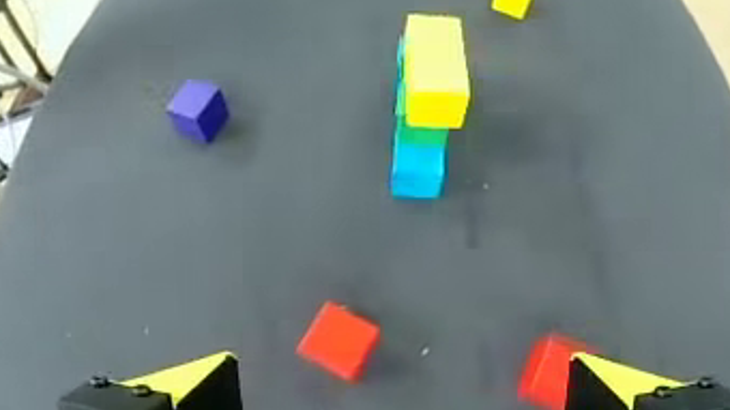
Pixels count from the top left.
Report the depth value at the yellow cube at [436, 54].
230 mm
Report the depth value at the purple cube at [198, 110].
274 mm
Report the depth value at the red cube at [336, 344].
214 mm
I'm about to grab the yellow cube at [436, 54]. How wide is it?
32 mm
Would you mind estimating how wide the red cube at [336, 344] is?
32 mm
